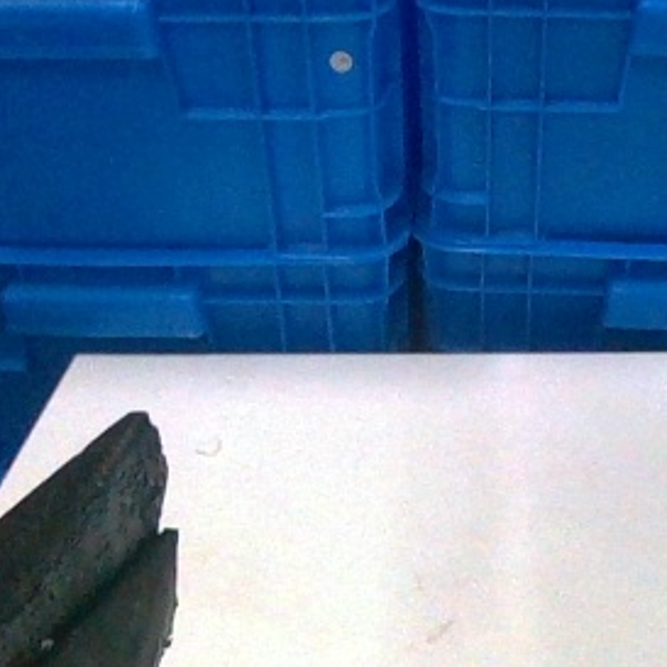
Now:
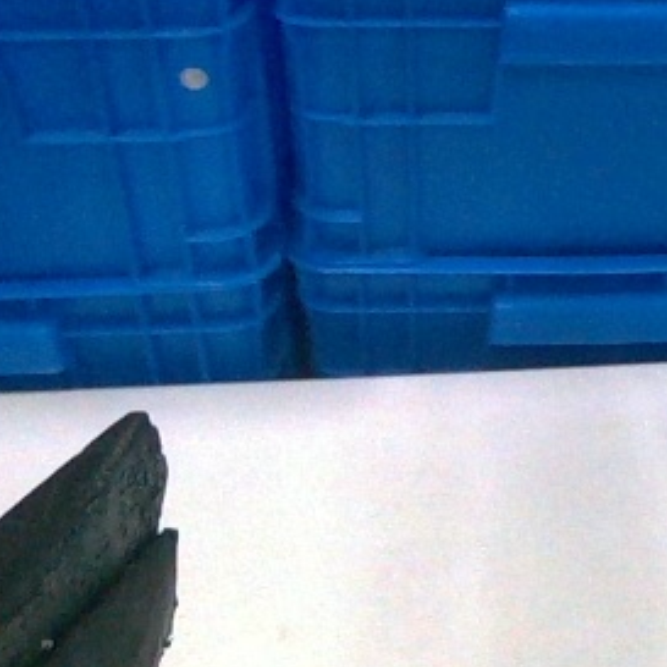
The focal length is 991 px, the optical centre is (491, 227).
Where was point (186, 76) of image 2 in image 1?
[334, 60]
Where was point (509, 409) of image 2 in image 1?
[624, 388]
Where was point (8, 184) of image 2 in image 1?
[163, 157]
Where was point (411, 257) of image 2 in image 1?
[532, 240]
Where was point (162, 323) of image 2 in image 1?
[295, 294]
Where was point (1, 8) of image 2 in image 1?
out of view
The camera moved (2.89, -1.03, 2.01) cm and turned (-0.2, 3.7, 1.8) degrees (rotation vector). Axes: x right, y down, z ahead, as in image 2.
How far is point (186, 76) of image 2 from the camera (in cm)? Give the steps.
Match in image 1: (334, 60)
Lens distortion: small
Corrected for the turn = (334, 60) rotated by (0.2, -3.7, -1.8) degrees = (262, 60)
Shift in x = 262 - 186 = 76 px
Pixels from centre = 262 - 491 = -229 px
Depth = (focal length × move right - pixels from centre × move ahead) / shift = (991 × 2.89 - (-229) × 2.01) / 76 = (2863.99 - (-460.29)) / 76 = 3324.28 / 76 = 43.7 cm
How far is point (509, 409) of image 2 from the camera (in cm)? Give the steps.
Match in image 1: (624, 388)
Lens distortion: small
Corrected for the turn = (624, 388) rotated by (0.2, -3.7, -1.8) degrees = (564, 380)
Shift in x = 564 - 509 = 55 px
Pixels from centre = 564 - 491 = 73 px
Depth = (focal length × move right - pixels from centre × move ahead) / shift = (991 × 2.89 - 73 × 2.01) / 55 = (2863.99 - 146.73) / 55 = 2717.26 / 55 = 49.4 cm
